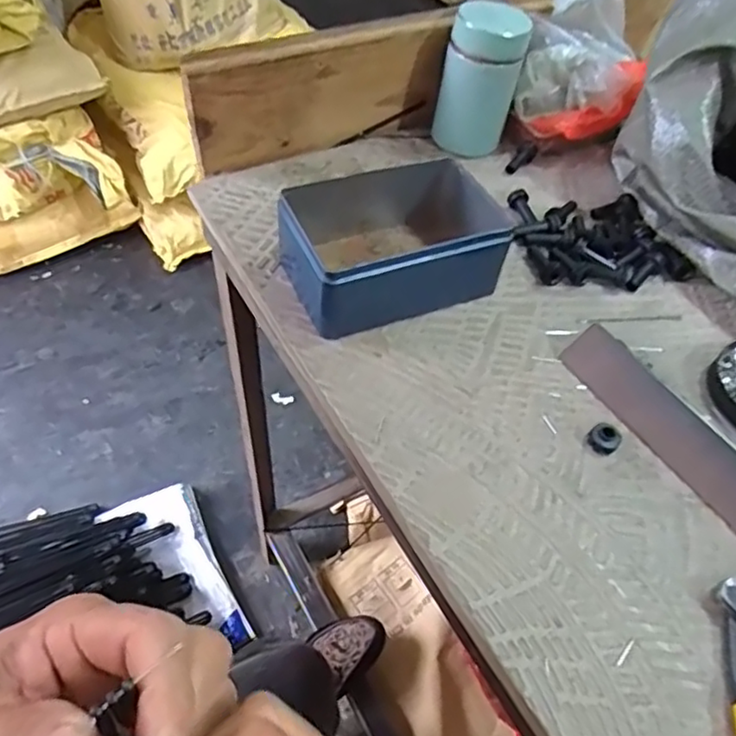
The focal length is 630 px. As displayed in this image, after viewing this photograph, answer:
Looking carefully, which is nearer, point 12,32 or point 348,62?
point 348,62

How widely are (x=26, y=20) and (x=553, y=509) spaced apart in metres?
1.568

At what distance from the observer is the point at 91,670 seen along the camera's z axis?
7.56 inches

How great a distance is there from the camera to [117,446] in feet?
4.334

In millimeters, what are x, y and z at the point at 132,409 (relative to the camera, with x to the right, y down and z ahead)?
(-519, 90, 1398)

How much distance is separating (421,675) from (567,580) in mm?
687

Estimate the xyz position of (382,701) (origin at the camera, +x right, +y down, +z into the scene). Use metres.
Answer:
(0.021, 0.497, 0.945)

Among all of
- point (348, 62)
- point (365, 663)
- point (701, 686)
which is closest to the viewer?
point (701, 686)

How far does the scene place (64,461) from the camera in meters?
1.300

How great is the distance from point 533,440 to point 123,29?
1.699m

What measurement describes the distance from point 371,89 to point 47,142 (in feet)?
4.158

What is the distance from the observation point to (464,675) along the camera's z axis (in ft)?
3.085

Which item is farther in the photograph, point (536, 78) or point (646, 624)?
point (536, 78)

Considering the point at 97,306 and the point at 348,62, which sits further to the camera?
the point at 97,306

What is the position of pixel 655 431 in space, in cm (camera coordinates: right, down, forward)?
(18.5, 4.1, 40.8)

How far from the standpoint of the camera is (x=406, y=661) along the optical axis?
0.960 metres

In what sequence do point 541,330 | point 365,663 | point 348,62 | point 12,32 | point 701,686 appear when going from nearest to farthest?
point 701,686
point 541,330
point 348,62
point 365,663
point 12,32

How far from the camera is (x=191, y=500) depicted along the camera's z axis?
1215 millimetres

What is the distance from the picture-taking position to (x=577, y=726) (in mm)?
298

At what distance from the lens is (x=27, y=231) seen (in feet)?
5.315

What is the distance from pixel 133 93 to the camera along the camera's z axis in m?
1.621

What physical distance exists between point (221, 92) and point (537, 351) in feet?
1.029

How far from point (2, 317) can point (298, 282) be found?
55.03 inches
